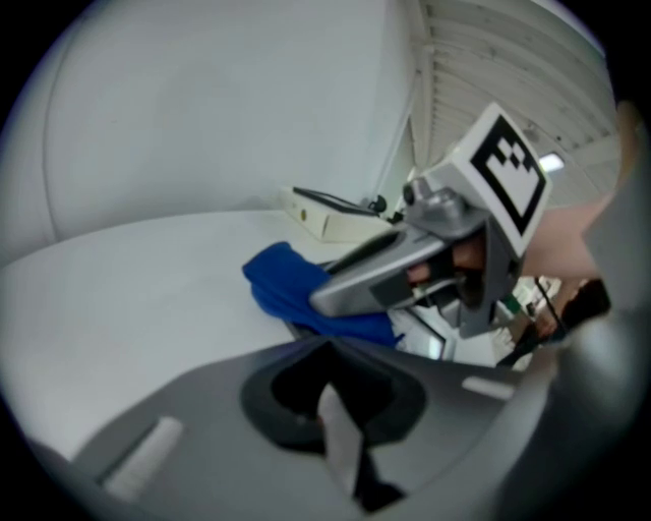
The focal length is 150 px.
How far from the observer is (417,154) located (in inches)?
115.82

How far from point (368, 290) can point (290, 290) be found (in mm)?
60

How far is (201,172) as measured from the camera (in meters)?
0.29

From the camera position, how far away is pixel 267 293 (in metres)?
0.11

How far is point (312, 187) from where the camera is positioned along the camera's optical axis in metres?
0.69

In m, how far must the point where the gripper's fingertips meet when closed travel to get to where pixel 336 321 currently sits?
0.009

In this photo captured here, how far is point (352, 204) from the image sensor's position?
0.47 metres

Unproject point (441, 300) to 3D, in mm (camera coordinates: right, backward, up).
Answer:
(91, -103, -32)

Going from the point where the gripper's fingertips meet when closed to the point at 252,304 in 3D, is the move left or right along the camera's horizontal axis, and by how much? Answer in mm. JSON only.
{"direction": "left", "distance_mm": 79}

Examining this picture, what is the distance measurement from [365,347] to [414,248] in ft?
0.22

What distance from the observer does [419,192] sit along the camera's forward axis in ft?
0.34

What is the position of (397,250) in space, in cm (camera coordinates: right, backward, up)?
(4.4, -9.0, 0.6)

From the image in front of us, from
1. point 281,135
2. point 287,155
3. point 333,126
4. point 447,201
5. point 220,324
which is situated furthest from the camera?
point 333,126

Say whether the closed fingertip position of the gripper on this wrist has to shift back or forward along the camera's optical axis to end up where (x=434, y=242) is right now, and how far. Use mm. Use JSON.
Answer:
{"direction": "back", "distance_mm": 39}

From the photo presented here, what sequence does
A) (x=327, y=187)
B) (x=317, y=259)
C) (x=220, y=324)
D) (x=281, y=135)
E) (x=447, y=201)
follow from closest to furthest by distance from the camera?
(x=447, y=201), (x=220, y=324), (x=317, y=259), (x=281, y=135), (x=327, y=187)

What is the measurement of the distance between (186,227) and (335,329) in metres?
0.30

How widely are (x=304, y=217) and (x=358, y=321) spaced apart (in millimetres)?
282

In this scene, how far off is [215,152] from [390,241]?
0.46 m

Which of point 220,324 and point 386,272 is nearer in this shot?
point 386,272

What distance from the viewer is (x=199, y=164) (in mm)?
277

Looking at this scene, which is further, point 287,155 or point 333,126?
point 333,126

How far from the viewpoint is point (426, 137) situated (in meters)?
2.16

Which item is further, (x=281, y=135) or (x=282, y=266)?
(x=281, y=135)

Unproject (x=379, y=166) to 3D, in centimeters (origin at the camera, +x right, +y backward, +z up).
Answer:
(50.9, -128.2, 89.9)

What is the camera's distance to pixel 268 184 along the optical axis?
1.588 feet

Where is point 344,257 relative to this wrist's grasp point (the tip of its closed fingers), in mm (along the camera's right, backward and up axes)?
(9, -36, 56)

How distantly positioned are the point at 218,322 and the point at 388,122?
1567 mm
